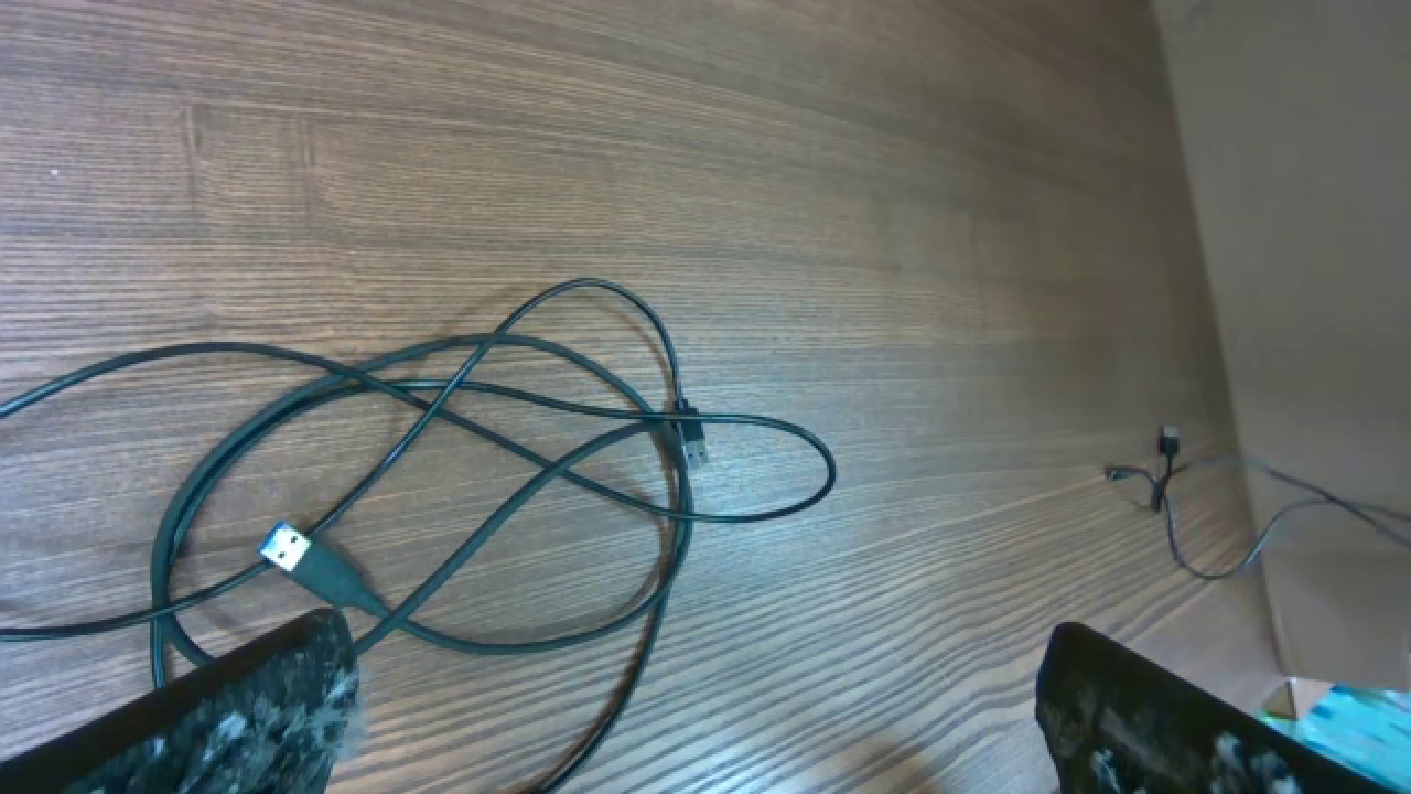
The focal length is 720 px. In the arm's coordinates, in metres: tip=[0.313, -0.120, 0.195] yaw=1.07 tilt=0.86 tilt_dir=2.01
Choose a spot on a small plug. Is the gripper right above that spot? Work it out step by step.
Small plug: pixel (693, 431)
Where the gripper would land: (381, 581)
Offset right in the image ≈ 0.140 m
Offset up in the image ≈ 0.071 m
Image right, in the arm's axes = (cos(yaw), sin(yaw)) = (cos(1.07), sin(1.07)) = (0.480, 0.877)
Image up, in the arm's axes = (-sin(yaw), cos(yaw)) = (-0.877, 0.480)
Move = offset right · image right + offset up · image up = 0.140 · (0.480, 0.877) + 0.071 · (-0.877, 0.480) = (0.005, 0.157) m
Target = tip + move = (0.313, -0.120) + (0.005, 0.157) = (0.318, 0.037) m
Distance to move = √(0.005² + 0.157²) = 0.157 m
Lined up (within 0.02 m)? 0.157 ≥ 0.02, so no
